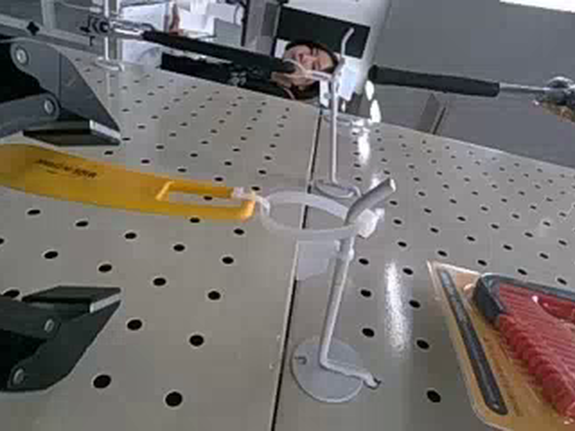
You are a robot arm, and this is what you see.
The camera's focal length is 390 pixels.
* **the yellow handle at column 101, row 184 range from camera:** 13.1 centimeters
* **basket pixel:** Basket not found
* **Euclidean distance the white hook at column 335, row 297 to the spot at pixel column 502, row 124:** 189.6 centimeters
